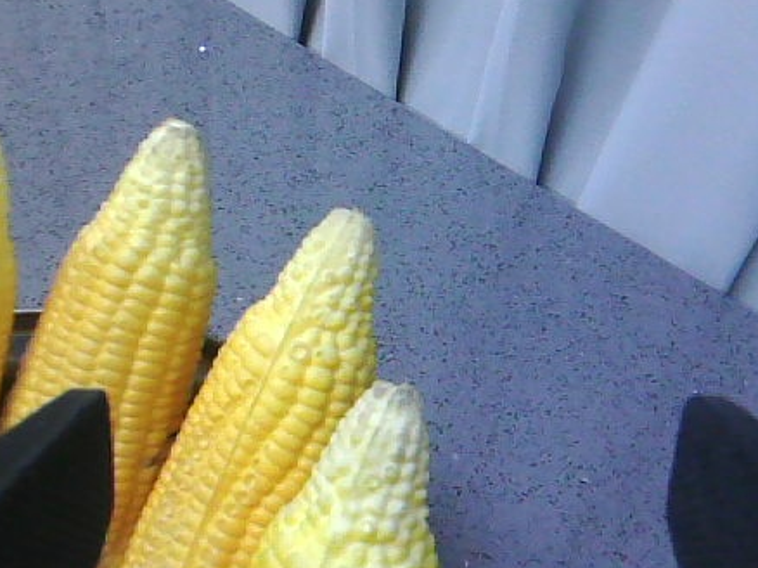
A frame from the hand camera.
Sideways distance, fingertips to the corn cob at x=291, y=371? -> Left: 2.6 cm.
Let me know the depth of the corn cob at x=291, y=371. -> 20.9 cm.
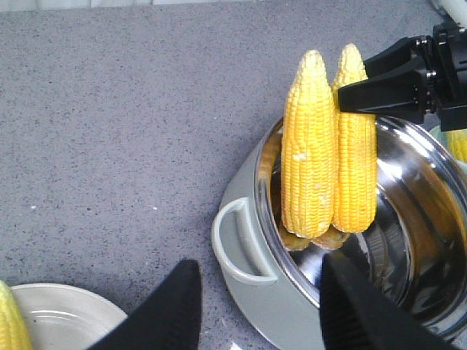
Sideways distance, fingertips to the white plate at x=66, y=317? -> Left: 16.1 cm.
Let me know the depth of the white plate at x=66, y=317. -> 35.5 cm.
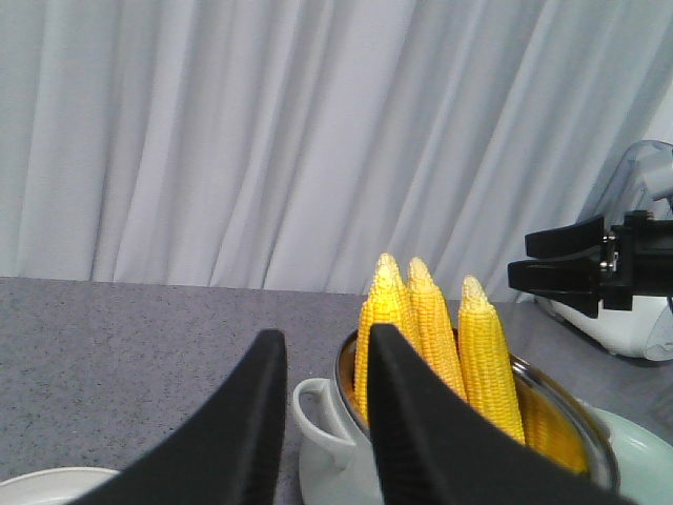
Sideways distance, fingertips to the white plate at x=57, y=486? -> Left: 19.7 cm.
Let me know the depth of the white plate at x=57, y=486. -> 39.4 cm.
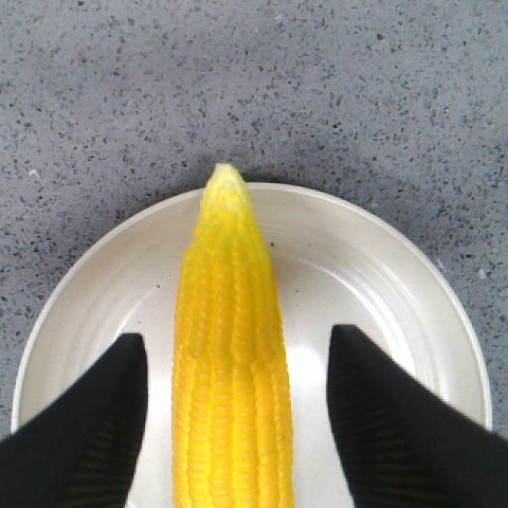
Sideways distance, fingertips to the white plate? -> Right: 5.2 cm.
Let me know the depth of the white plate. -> 23.9 cm.
